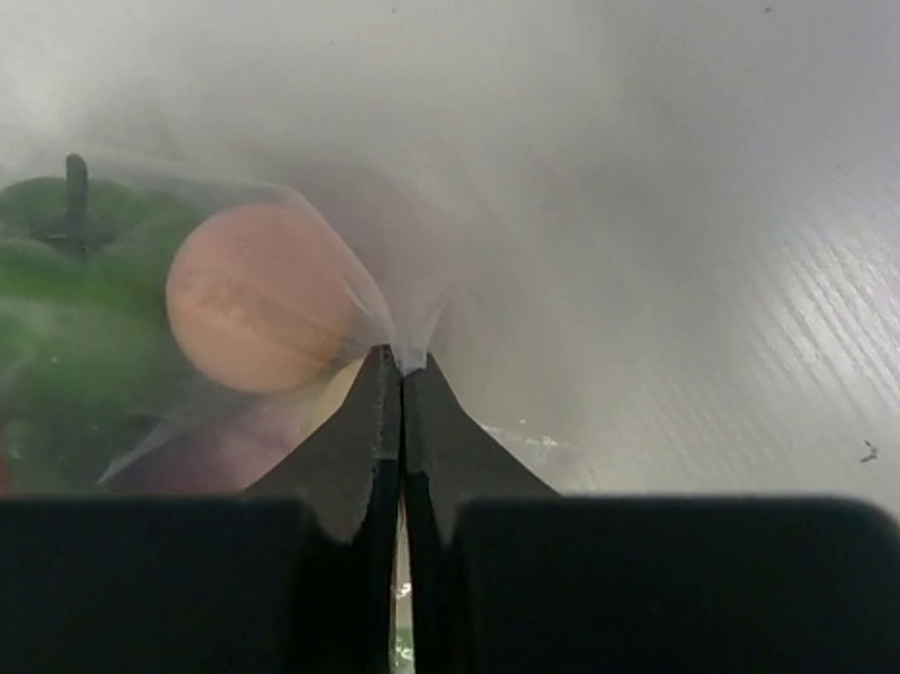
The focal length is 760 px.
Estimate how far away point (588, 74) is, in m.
0.187
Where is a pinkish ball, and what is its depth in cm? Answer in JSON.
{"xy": [259, 296], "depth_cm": 17.6}
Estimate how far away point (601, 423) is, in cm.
19.6
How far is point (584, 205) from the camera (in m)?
0.191
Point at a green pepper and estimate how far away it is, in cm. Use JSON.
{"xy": [20, 300], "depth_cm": 18.4}
